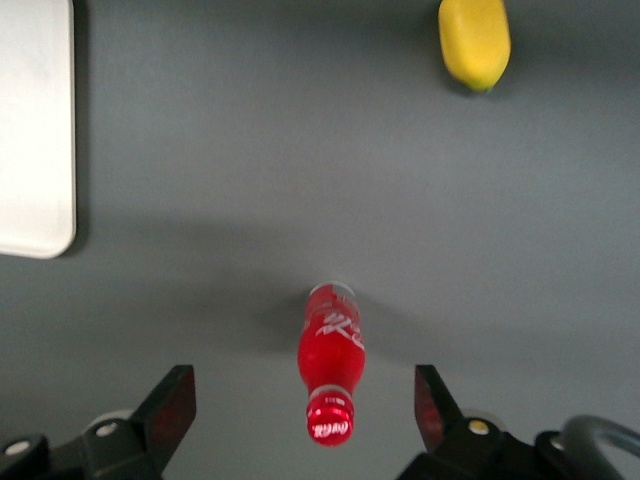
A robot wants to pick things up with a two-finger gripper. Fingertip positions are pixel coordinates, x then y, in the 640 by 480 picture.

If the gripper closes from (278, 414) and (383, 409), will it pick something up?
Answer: Yes

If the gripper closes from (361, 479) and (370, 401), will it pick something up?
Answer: No

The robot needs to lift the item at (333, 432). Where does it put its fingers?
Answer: [[290, 386], [367, 385]]

